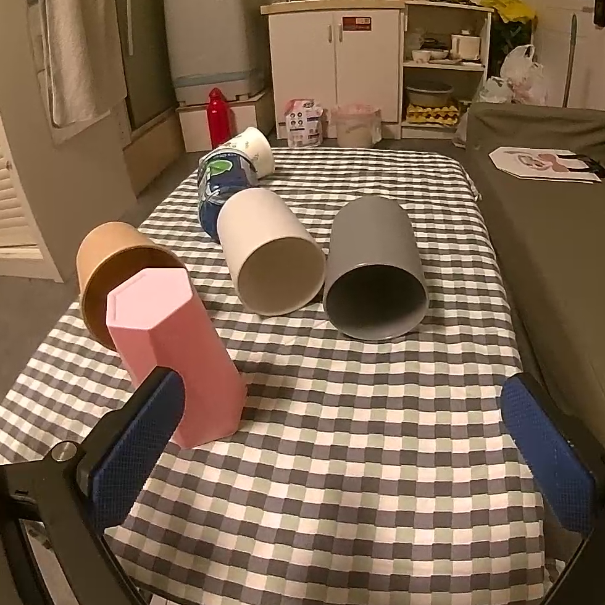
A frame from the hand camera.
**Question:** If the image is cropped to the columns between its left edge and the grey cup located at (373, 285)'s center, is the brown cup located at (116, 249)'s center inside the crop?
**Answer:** yes

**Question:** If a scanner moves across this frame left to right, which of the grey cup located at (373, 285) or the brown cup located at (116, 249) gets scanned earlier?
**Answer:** the brown cup

